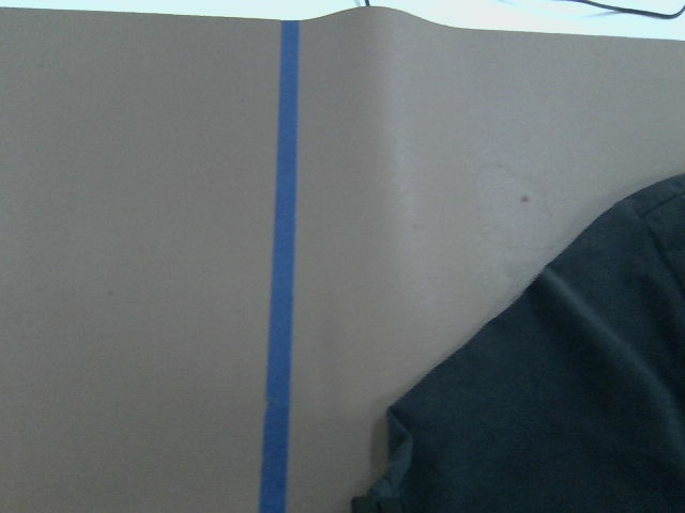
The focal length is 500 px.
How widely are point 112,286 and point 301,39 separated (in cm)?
17.1

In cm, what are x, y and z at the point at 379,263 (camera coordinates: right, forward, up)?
(1.7, 23.2, -0.2)

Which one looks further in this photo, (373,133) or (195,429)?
(373,133)

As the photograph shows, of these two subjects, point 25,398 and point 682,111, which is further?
point 682,111

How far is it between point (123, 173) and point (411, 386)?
6.64 inches

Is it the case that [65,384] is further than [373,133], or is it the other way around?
[373,133]

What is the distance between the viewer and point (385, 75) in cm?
27.8

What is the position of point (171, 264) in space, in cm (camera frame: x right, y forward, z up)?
(-7.7, 22.5, -0.2)

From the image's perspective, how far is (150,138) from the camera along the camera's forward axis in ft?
0.822

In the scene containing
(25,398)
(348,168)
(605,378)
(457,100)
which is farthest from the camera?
(457,100)

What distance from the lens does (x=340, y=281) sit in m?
0.227

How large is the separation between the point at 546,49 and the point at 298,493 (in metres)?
0.278

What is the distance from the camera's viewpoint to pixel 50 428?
0.194 m

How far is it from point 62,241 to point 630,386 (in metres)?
0.261

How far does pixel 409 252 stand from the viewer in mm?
236

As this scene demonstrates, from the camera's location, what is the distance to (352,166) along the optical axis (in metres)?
0.253

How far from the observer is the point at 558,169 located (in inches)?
10.38

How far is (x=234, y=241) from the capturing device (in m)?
0.232

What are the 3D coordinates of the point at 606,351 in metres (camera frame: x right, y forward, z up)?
(0.118, 0.224, -0.041)

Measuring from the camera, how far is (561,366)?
8.65 inches

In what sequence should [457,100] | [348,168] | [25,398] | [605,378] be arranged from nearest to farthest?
[25,398] < [605,378] < [348,168] < [457,100]

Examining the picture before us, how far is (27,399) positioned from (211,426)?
7.4cm

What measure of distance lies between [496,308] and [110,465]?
0.569ft
